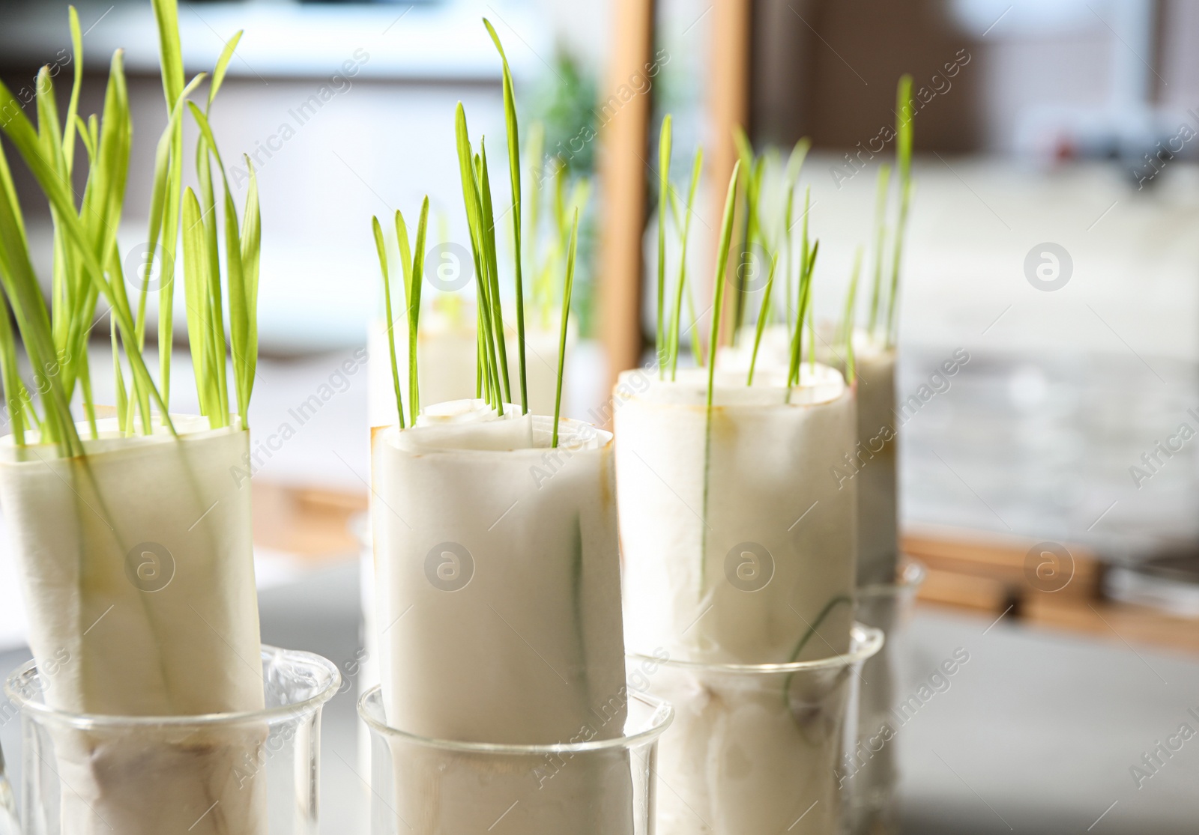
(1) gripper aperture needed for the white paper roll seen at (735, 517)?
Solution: I'd estimate 0.053 m.
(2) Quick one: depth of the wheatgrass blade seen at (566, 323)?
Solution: I'd estimate 0.362 m.
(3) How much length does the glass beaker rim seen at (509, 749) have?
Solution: Best guess, 0.060 m.
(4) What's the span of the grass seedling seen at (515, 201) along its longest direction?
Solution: I'd say 0.077 m.
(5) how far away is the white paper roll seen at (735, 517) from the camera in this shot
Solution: Looks like 0.403 m.
